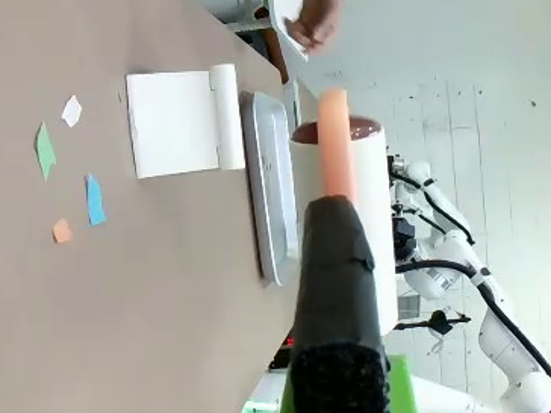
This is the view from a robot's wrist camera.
dist the surface at 359,79 to the surface at 193,43	3.57 metres
the surface at 513,263 ↔ the surface at 430,132 distance	1.19 metres
sensor-to-surface at 513,263 distance	3.84 metres
the surface at 430,132 depth (from camera)	3.98 metres
closer: the surface at 359,79 or the surface at 193,43	the surface at 193,43
